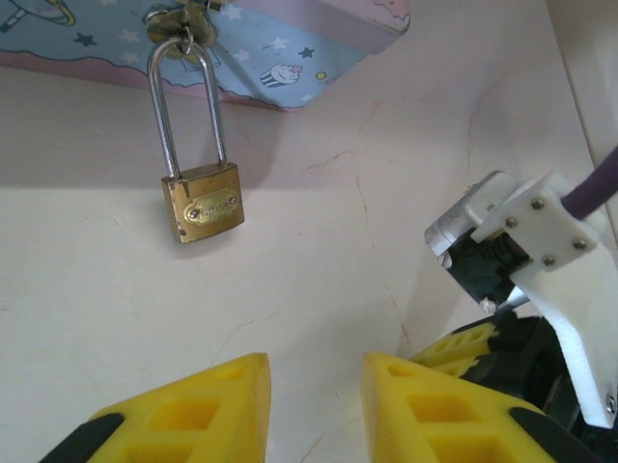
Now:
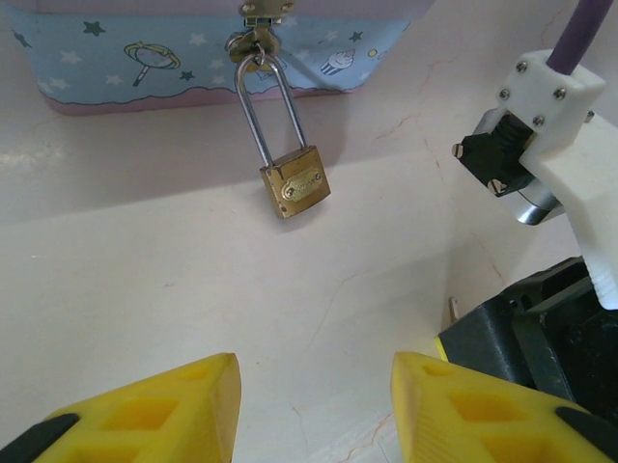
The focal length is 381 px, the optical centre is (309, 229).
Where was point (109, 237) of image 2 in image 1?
out of view
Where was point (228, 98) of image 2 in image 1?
[139, 82]
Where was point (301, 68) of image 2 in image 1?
[237, 71]
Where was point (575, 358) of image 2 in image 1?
on the gripper
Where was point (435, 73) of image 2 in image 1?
[379, 113]
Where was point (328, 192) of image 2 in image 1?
[242, 220]
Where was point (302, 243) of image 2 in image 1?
[199, 275]
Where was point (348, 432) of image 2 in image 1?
out of view
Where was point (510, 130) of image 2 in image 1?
moved
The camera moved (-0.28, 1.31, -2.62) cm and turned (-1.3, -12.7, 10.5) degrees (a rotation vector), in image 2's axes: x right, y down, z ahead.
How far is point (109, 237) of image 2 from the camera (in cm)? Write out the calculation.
In image 1: out of view, so can't triangulate
Estimated depth ≈ 15.9 cm
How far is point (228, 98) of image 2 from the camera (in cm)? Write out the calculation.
In image 1: (139, 82)
Lens distortion: small
With the camera's turn undone = (139, 82) rotated by (1.3, 12.7, -10.5) degrees = (209, 107)
Disparity in x = 209 − 228 = -19 px
Pixels from centre = 209 − 309 = -100 px
Depth = (focal length × move right − pixels from centre × move ahead) / disparity = (381 × (-0.28) − (-100) × (-2.62)) / (-19) = (-106.68 − 262) / (-19) = -368.68 / (-19) = 19.4 cm
